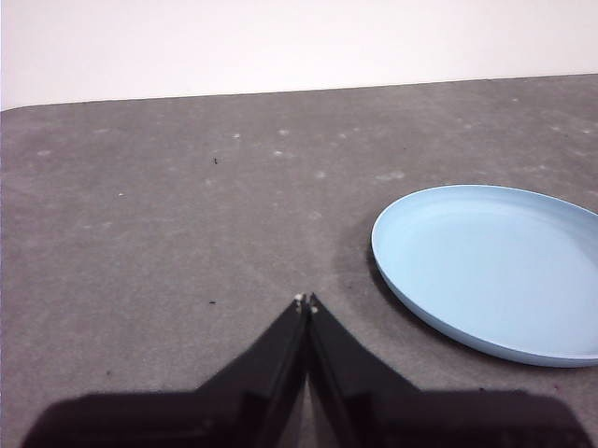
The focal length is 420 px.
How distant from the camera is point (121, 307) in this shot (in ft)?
0.955

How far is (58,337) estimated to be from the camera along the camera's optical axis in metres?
0.269

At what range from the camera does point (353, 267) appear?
1.077 ft

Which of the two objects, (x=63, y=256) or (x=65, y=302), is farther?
(x=63, y=256)

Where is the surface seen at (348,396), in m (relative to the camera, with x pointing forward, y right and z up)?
(0.073, 0.007, -0.029)

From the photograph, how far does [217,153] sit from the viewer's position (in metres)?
0.511

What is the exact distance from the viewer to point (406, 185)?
0.445 metres

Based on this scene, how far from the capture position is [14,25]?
0.605 m

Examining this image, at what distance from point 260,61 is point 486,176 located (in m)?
0.415

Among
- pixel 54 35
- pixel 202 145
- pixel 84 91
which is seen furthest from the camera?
pixel 84 91

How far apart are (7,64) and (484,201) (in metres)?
0.688

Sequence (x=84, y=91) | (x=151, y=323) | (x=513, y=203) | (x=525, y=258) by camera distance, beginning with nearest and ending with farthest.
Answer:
1. (x=151, y=323)
2. (x=525, y=258)
3. (x=513, y=203)
4. (x=84, y=91)

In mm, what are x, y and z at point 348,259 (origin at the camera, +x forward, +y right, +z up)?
(338, 33, -28)

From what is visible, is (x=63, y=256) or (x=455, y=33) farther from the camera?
(x=455, y=33)

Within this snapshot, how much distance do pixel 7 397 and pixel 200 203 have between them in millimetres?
221

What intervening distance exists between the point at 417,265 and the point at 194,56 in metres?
0.526

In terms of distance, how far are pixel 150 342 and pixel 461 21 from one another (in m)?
0.709

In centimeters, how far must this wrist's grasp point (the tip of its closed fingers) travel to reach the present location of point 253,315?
15.9

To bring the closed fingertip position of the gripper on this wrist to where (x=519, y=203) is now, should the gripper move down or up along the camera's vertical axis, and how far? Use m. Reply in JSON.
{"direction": "up", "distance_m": 0.045}

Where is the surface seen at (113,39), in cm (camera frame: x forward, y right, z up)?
(63.9, -28.8, 27.8)

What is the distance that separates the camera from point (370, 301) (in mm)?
295

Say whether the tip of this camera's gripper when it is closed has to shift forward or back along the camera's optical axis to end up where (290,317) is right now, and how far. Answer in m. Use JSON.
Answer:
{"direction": "back", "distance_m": 0.019}

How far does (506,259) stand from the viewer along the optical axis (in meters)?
0.328

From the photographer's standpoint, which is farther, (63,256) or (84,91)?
(84,91)

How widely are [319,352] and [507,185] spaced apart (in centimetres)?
41.3

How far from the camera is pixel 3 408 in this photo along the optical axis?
0.745 feet

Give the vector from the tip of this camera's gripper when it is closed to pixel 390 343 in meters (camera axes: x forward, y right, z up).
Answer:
(0.132, 0.052, -0.048)
